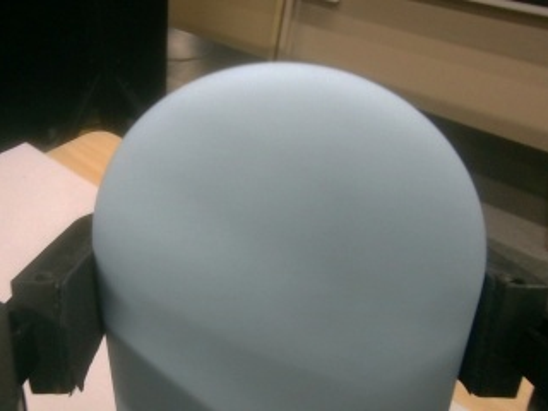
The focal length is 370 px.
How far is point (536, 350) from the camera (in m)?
0.065
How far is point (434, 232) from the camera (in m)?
0.064
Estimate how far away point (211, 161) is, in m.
0.067
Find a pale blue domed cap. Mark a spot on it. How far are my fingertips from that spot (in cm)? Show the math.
Where the fingertips would meet: pixel (251, 227), depth ~ 11.2 cm
Pale blue domed cap: pixel (288, 249), depth ~ 6.5 cm
Forward = object depth - fingertip depth = 6.5 - 11.2 = -4.7 cm
Right of the fingertips ~ 0.3 cm
Down from the fingertips ~ 0.1 cm
Straight-line distance = sqrt(forward**2 + right**2 + down**2) = sqrt((-4.7)**2 + 0.3**2 + 0.1**2) = 4.7 cm
